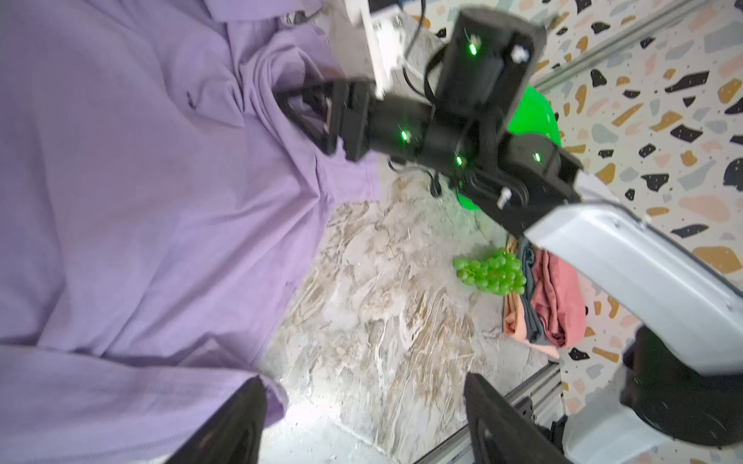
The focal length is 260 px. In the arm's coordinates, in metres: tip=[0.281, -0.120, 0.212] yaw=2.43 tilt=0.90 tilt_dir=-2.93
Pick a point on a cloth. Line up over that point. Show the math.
Cloth: at (171, 197)
Where the gripper would land: (235, 338)
Offset right in the picture ≈ -0.064 m
Offset up in the picture ≈ 0.116 m
Picture right, in the arm's axes = (cos(yaw), sin(yaw)) = (cos(2.43), sin(2.43)) = (-0.757, 0.653)
Picture up, in the arm's axes = (-sin(yaw), cos(yaw)) = (-0.653, -0.757)
Move = offset right × picture right + offset up × picture up = -0.064 × (-0.757, 0.653) + 0.116 × (-0.653, -0.757) = (-0.027, -0.130) m
New position = tip + move = (0.281, -0.120) + (-0.027, -0.130) = (0.254, -0.250) m
Length of the move = √((-0.027)² + (-0.130)²) = 0.133 m
Lined up before the move (within 0.02 m)? 0.133 ≥ 0.02, so no
